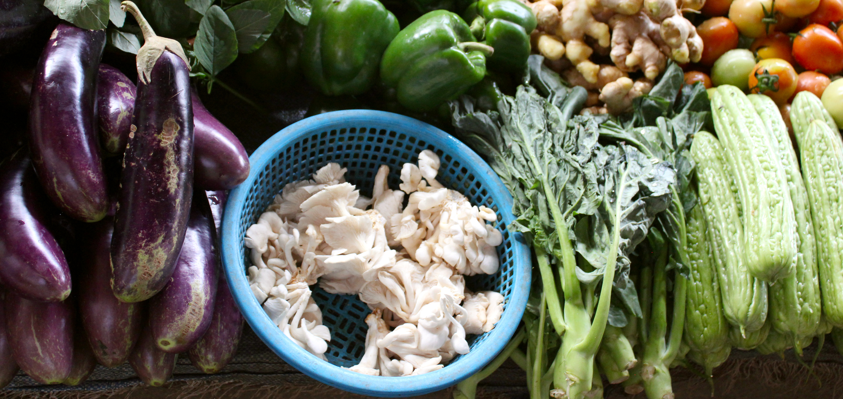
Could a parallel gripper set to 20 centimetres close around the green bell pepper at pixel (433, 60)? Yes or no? Yes.
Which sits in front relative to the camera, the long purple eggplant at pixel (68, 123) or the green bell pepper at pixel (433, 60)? long purple eggplant
